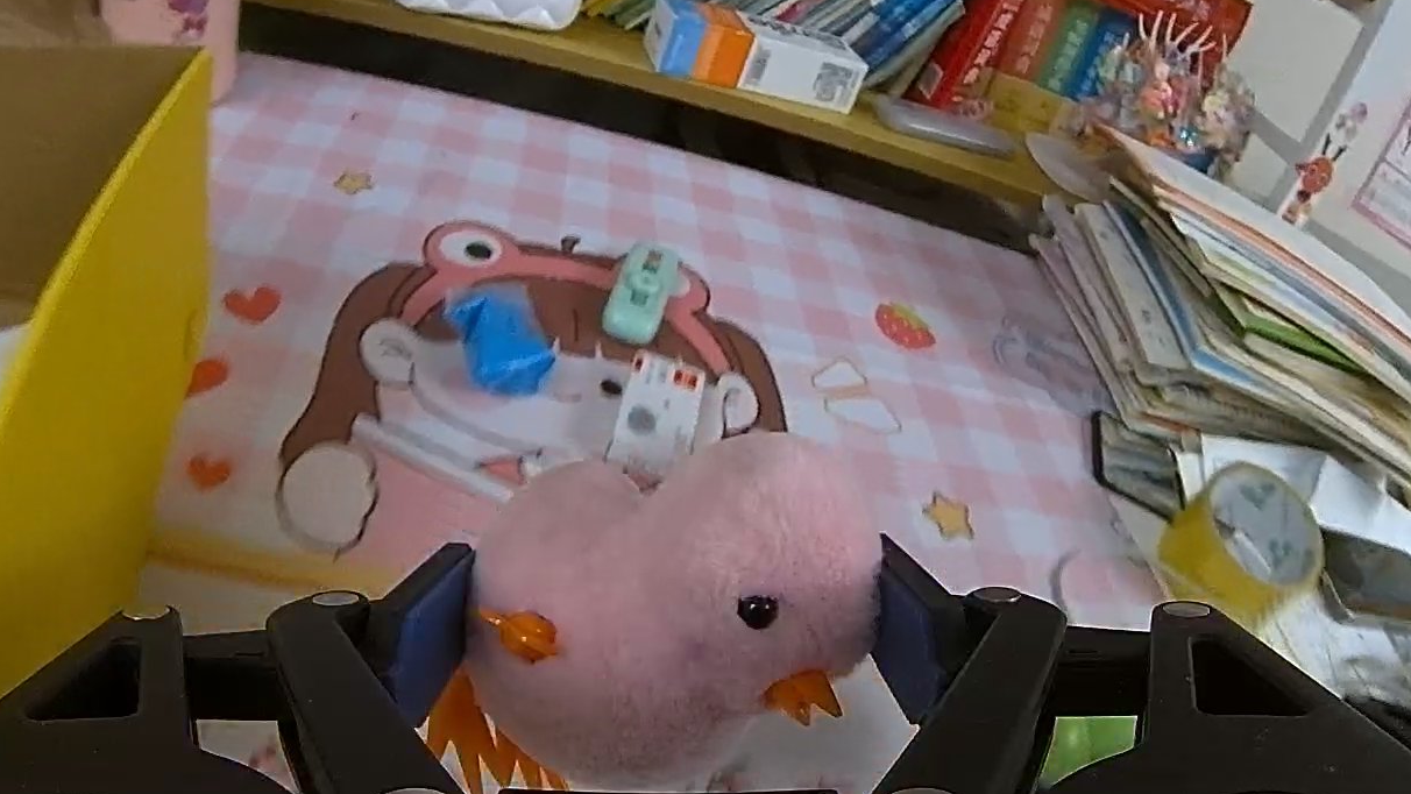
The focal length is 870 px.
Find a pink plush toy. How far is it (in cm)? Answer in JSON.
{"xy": [631, 632], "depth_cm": 11.7}
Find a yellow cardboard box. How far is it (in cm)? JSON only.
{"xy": [29, 207], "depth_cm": 25.9}
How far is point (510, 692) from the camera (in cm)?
11.9
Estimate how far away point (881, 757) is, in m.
0.265
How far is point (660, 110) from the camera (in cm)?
60.8
